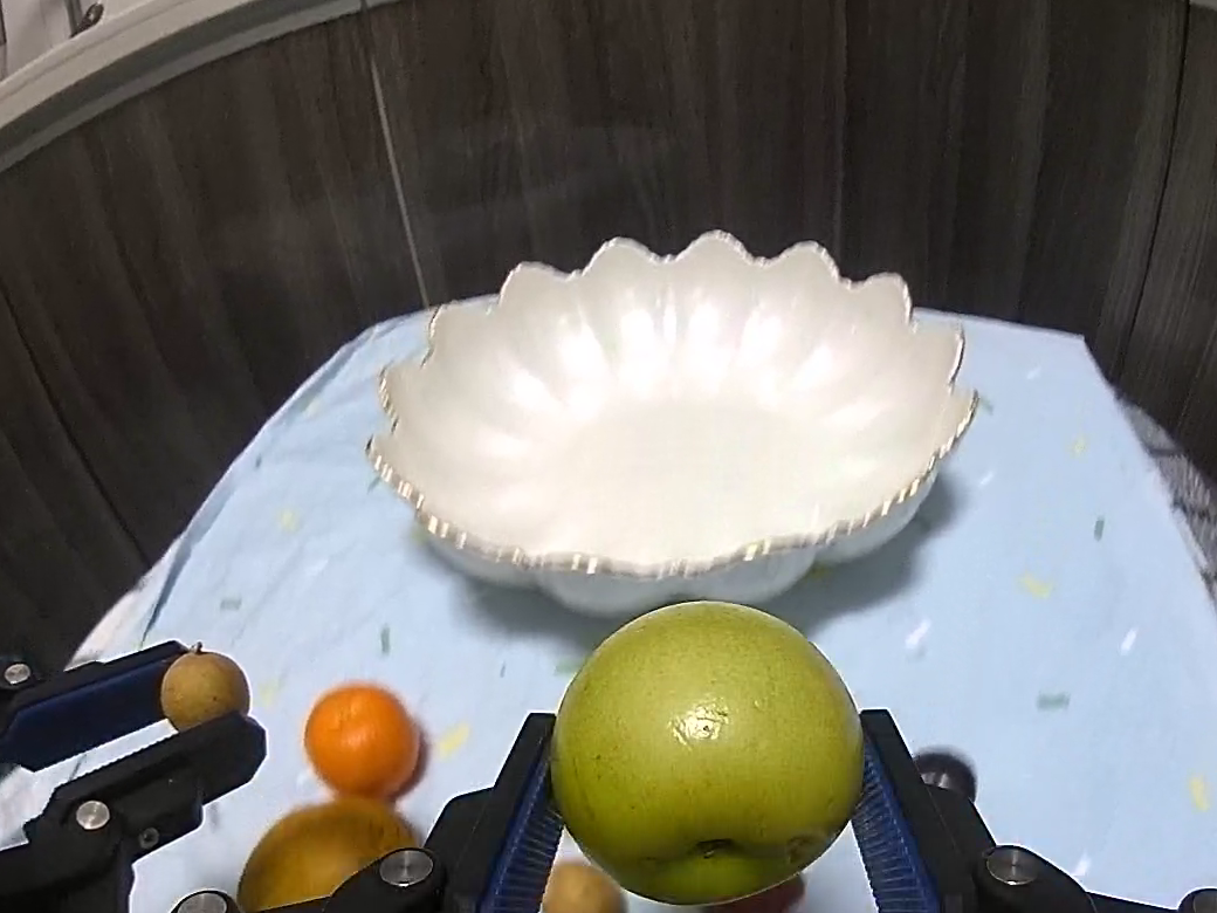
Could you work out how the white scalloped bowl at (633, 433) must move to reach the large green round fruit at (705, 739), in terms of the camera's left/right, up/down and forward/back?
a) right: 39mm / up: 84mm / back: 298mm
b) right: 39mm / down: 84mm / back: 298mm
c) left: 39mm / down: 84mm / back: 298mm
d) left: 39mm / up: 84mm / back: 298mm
b)
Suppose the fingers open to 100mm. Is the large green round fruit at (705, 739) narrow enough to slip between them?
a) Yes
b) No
a)
